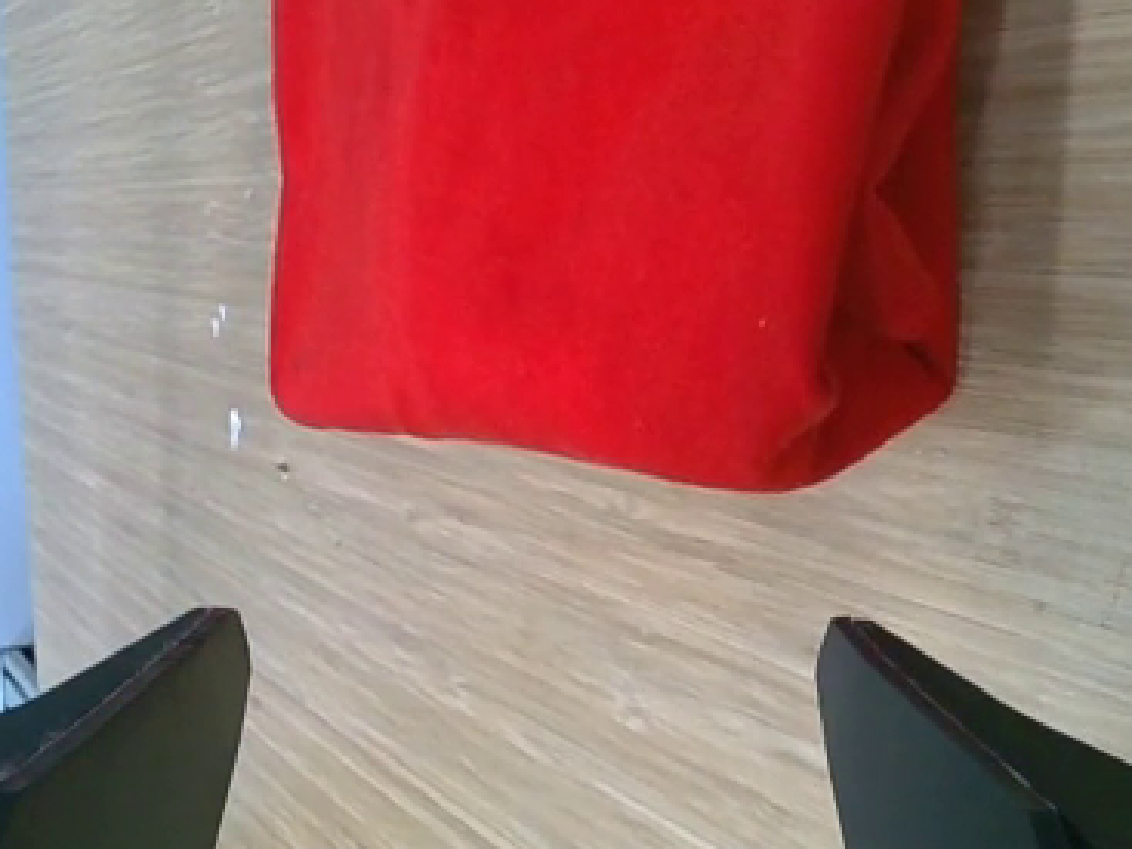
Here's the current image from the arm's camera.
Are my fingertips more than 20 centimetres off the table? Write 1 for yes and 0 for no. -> 0
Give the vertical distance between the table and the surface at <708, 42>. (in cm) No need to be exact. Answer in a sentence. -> It's 4 centimetres up.
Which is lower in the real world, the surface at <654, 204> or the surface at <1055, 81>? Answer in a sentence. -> It's the surface at <1055, 81>.
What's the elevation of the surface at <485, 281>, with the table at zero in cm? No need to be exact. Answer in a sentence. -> It's 5 centimetres up.
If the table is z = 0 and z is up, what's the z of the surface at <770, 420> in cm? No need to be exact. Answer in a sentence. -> Its height is 5 centimetres.
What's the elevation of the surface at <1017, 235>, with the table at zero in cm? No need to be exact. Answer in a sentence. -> Its height is 0 centimetres.
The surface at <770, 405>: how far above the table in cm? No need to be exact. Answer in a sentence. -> Its height is 5 centimetres.
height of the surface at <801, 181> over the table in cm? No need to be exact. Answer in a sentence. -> Its height is 5 centimetres.
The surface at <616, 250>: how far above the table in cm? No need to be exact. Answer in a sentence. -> It's 5 centimetres up.
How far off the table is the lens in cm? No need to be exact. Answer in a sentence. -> It's 18 centimetres up.
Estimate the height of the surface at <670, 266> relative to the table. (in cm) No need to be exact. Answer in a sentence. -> It's 5 centimetres up.
